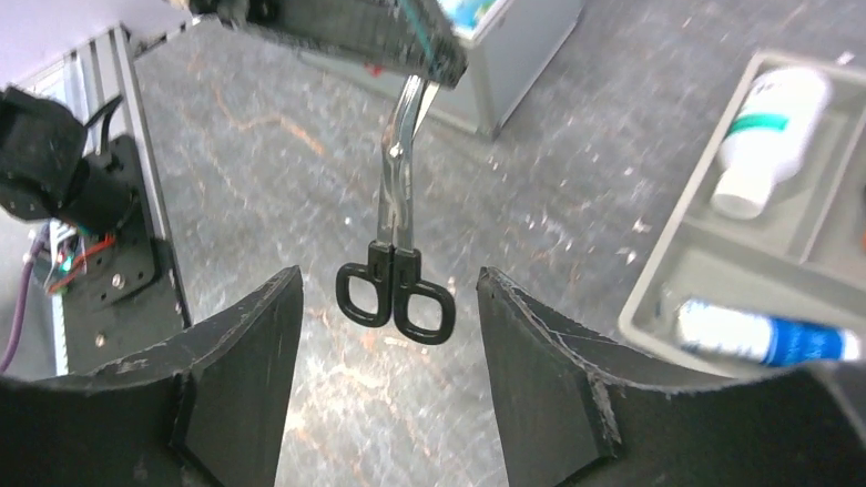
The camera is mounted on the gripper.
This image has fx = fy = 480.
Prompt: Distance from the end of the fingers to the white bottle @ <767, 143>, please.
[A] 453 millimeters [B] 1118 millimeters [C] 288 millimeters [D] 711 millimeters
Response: C

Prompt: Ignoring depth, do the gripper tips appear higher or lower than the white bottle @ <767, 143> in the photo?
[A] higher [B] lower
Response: B

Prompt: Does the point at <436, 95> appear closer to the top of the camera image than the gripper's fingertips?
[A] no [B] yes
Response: B

